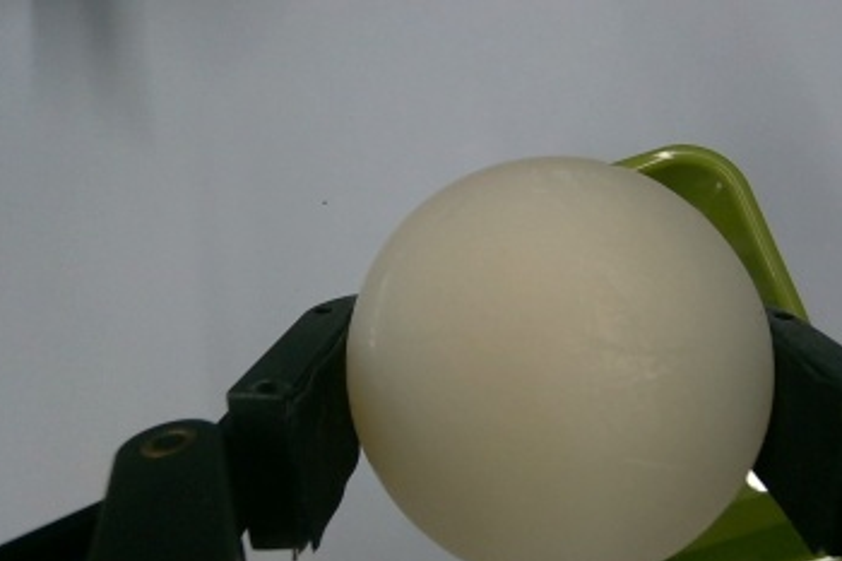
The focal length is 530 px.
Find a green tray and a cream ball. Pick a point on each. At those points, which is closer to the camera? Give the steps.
Green tray: pixel (749, 547), depth ≈ 15.0 cm
Cream ball: pixel (561, 350), depth ≈ 7.0 cm
Compare the depths: 7.0 < 15.0
Closer to the camera: cream ball
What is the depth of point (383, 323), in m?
0.076
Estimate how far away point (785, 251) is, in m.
0.192
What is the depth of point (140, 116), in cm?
23.5
